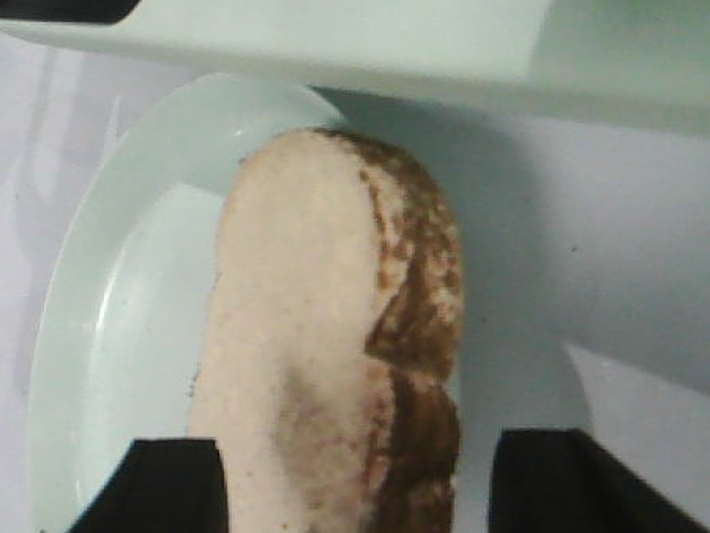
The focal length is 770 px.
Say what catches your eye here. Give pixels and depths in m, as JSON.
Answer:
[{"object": "pale green plate", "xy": [123, 330], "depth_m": 0.271}]

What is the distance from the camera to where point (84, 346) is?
0.280m

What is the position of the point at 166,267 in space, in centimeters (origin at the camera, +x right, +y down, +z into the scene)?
(-6.3, 0.0, 25.8)

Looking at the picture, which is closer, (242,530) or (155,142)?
(242,530)

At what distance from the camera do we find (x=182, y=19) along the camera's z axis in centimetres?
16.9

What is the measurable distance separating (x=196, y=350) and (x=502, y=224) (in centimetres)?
11.2

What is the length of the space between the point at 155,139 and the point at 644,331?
0.165 metres

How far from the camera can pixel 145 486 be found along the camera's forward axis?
0.097m

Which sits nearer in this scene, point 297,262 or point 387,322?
point 387,322

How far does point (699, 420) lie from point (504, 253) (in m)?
0.052

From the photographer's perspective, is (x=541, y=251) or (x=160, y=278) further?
(x=160, y=278)

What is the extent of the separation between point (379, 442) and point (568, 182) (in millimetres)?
72

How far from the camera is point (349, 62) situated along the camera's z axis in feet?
0.428

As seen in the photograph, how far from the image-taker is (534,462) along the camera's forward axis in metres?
0.105

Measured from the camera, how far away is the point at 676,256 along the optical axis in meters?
0.145

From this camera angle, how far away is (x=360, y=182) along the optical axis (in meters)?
0.137

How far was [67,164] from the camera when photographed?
1.101ft

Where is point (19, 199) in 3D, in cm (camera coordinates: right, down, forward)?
(-15.8, -3.2, 36.6)
